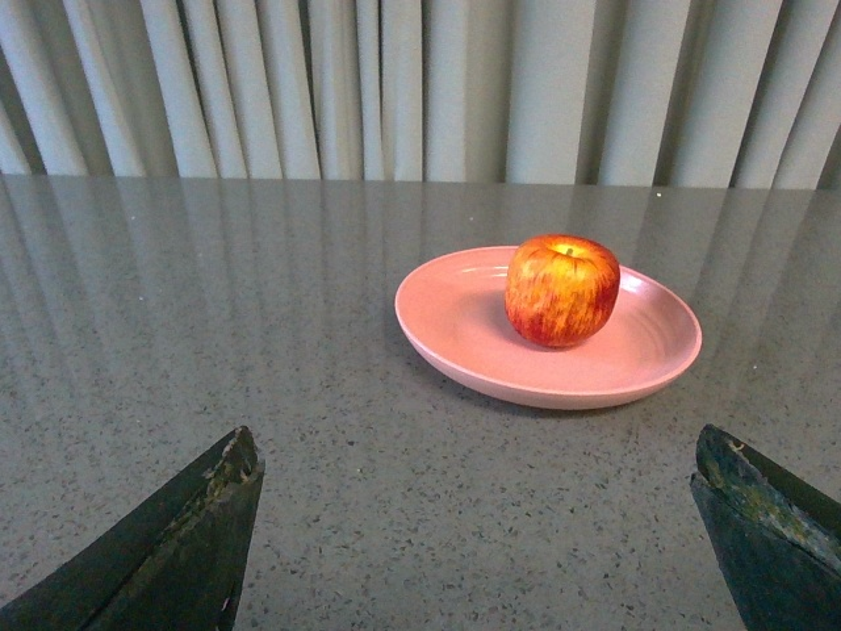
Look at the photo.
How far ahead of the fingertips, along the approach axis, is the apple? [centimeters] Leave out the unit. 19.4
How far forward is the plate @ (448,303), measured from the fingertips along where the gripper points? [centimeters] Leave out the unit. 26.1
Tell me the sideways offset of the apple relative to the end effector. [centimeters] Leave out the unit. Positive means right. 7.2
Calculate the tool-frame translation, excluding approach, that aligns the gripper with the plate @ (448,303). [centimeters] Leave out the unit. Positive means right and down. (1.2, 10.9)
